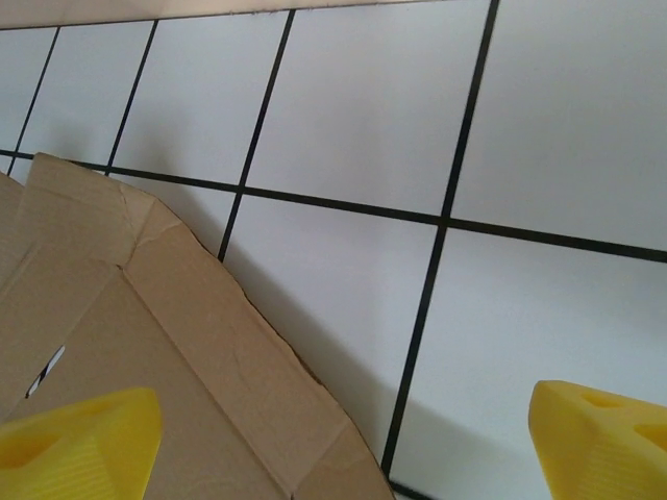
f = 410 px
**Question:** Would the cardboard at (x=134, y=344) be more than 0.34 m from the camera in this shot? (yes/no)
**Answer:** no

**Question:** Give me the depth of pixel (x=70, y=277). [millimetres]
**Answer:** around 236 mm

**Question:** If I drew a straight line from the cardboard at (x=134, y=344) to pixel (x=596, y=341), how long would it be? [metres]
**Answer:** around 0.203 m

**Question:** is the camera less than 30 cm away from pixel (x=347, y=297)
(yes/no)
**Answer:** yes

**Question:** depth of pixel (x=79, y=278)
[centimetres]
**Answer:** around 23.3 cm

